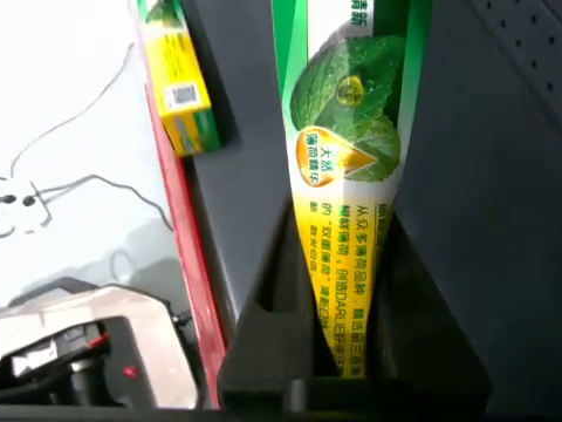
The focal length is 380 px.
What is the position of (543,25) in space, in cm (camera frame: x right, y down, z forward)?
(20.1, -14.2, 28.6)

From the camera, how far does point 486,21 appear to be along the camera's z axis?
337 millimetres

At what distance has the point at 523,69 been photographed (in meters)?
0.313

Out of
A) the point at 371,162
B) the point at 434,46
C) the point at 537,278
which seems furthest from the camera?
the point at 434,46

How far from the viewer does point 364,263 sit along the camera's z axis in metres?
0.074

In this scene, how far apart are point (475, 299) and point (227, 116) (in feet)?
0.724

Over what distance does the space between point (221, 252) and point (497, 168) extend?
21.1 cm

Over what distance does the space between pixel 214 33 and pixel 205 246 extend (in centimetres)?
19.9

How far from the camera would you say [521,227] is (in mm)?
265

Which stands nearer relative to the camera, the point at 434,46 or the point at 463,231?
the point at 463,231

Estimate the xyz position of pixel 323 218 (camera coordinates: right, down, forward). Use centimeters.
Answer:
(0.8, 0.1, 7.2)

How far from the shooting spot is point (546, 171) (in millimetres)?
283

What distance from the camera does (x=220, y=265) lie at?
0.251m

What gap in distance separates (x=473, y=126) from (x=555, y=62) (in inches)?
2.93

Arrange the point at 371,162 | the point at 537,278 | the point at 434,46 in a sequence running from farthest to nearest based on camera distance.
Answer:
the point at 434,46
the point at 537,278
the point at 371,162

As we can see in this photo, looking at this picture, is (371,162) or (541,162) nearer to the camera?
(371,162)

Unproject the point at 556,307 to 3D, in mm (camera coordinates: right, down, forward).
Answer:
(181, 63, 245)

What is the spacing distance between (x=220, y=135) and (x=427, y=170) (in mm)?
157

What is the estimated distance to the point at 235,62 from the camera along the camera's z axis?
1.078ft

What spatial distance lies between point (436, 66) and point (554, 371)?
0.247 m

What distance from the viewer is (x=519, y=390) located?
0.738ft

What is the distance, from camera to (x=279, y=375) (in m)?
0.069
